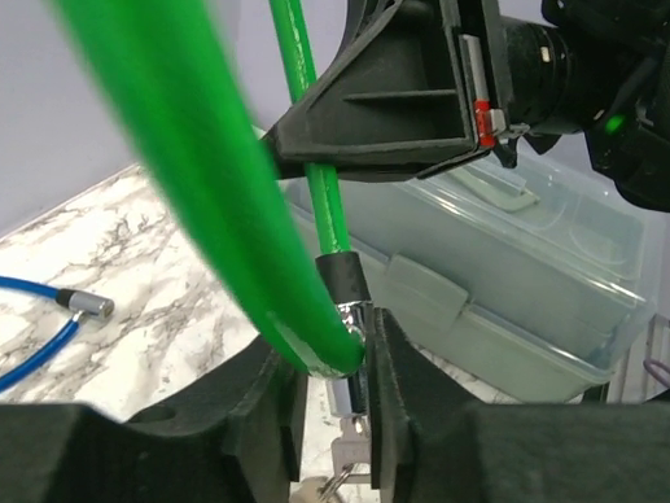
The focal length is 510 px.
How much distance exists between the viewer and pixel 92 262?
0.64m

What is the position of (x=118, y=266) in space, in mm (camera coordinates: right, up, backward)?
(-269, -19, -643)

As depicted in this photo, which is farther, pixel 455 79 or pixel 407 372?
pixel 455 79

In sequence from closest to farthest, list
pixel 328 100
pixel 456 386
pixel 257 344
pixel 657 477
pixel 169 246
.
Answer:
1. pixel 657 477
2. pixel 456 386
3. pixel 257 344
4. pixel 328 100
5. pixel 169 246

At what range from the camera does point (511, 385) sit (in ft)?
1.93

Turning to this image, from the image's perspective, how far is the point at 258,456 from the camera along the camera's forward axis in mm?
72

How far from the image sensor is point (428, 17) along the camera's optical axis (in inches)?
8.38

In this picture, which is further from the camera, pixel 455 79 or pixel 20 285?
pixel 20 285

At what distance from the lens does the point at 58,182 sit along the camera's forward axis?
68.8 centimetres

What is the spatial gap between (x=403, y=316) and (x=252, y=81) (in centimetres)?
53.4

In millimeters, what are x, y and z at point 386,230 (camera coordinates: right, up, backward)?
(57, 23, -559)

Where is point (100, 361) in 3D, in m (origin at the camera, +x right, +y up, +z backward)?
(-0.249, -0.117, -0.550)

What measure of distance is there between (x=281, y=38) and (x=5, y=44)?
1.619 ft

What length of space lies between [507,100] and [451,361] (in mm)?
458

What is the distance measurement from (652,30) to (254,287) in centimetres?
25.8

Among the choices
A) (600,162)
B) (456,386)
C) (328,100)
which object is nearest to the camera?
(456,386)

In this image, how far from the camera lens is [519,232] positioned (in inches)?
19.46

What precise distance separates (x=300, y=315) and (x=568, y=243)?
18.65 inches

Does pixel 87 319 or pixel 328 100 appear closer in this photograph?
pixel 328 100

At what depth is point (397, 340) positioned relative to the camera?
11.1 cm

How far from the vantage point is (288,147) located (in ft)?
0.60

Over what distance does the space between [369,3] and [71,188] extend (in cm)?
60.7

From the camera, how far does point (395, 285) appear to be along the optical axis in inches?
21.70
